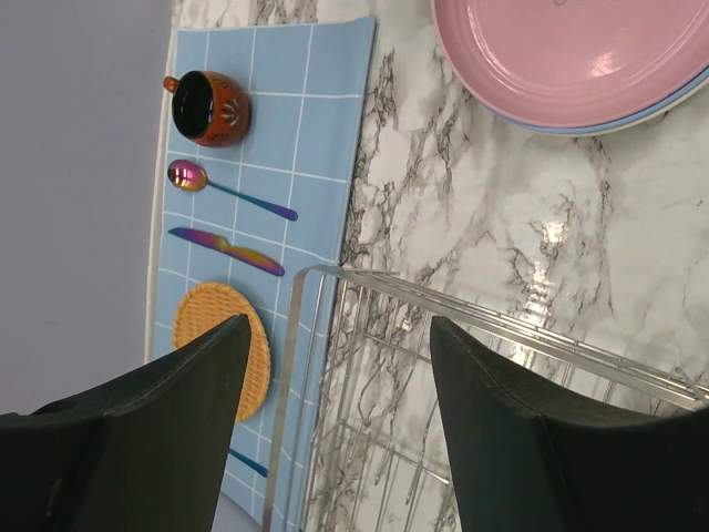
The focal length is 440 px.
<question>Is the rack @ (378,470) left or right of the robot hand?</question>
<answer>right</answer>
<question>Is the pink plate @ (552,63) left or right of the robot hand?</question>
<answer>right</answer>
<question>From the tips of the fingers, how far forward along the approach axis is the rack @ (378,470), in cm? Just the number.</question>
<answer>5</answer>
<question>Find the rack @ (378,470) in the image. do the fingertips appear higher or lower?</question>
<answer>higher</answer>
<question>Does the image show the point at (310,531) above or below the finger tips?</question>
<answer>below</answer>
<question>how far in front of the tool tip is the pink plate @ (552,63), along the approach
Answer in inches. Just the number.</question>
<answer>10</answer>
